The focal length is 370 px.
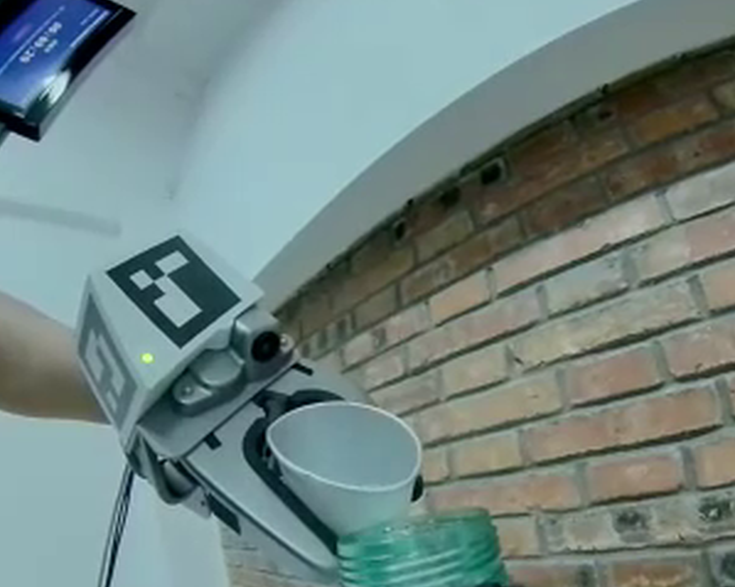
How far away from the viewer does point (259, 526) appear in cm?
15.2

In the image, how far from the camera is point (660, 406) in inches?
11.18

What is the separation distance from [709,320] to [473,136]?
1.230 feet

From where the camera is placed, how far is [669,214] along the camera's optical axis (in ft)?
1.097

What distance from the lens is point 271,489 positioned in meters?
0.165

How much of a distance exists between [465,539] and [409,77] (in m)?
0.586

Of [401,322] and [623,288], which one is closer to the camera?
[623,288]

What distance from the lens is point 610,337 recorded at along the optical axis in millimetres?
349

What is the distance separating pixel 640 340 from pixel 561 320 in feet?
0.325

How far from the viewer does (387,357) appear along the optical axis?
24.76 inches

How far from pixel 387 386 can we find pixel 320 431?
427 millimetres

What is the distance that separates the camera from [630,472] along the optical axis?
28.5 cm

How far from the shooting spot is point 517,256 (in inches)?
18.89

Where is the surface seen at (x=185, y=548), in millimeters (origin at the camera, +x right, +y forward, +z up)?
(-672, 1077, -780)

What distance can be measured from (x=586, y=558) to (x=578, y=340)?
0.860 feet

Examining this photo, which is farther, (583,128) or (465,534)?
(583,128)

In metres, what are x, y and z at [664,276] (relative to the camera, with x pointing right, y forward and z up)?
(0.310, 0.322, 0.038)

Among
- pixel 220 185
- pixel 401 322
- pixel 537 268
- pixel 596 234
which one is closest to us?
pixel 596 234

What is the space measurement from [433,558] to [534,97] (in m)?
0.505

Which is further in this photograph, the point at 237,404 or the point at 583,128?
the point at 583,128

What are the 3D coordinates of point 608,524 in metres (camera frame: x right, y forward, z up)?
(0.248, 0.284, -0.242)

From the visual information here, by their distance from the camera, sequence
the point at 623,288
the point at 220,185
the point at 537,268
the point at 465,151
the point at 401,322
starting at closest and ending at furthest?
the point at 623,288 < the point at 537,268 < the point at 465,151 < the point at 401,322 < the point at 220,185

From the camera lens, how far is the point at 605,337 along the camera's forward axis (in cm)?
35.3
